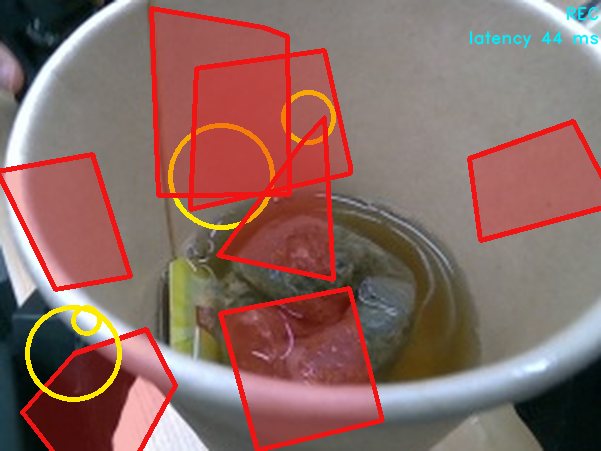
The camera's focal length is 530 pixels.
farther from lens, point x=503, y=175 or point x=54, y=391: Point x=503, y=175.
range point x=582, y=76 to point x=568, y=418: 0.046 m.
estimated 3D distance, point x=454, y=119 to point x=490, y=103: 0.008 m.
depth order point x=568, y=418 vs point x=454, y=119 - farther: Point x=454, y=119.
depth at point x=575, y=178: 0.077 m.
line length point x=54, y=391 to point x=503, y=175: 0.078 m.
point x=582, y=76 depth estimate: 0.074 m.
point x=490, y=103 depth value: 0.089 m.
